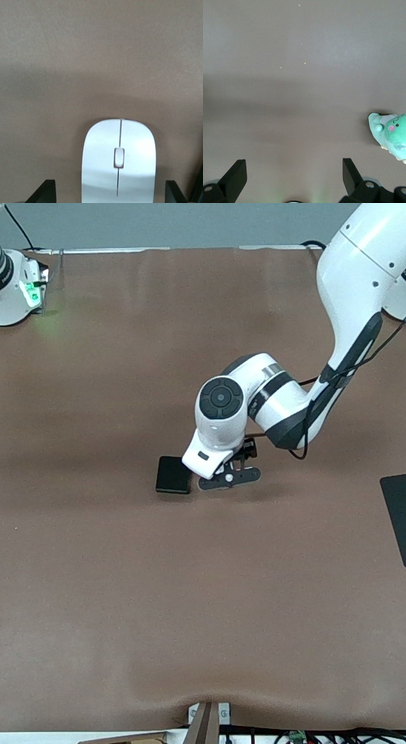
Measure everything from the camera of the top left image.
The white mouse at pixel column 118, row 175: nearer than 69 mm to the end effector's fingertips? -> Yes.
